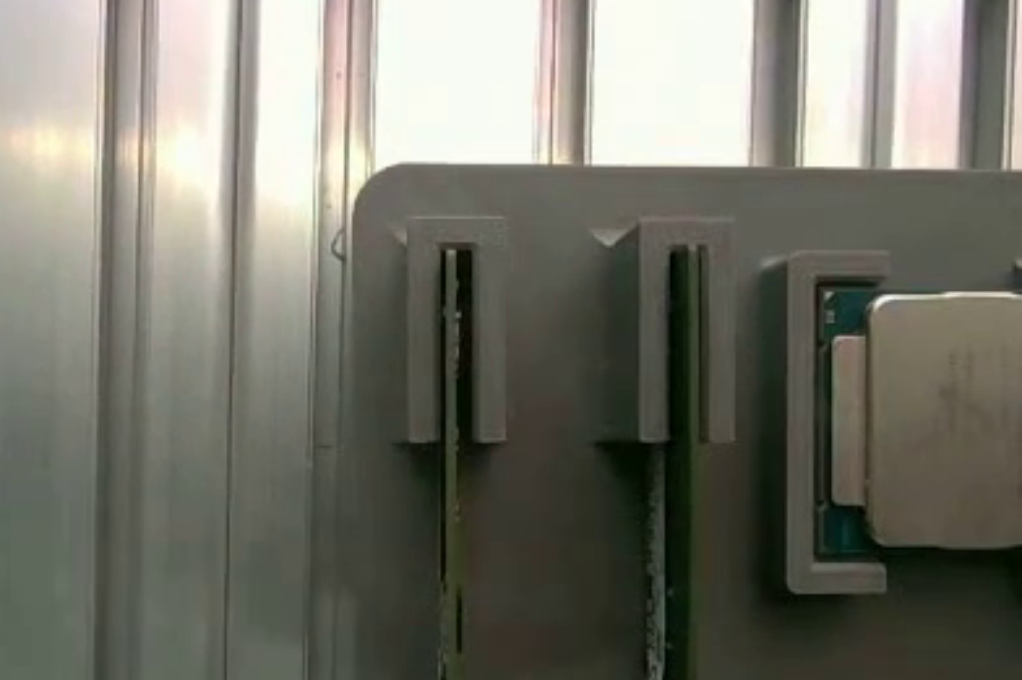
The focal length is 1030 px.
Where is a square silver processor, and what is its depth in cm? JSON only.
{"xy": [976, 379], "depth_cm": 17.1}
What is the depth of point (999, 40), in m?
0.19
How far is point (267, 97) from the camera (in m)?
0.19
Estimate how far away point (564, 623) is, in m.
0.18
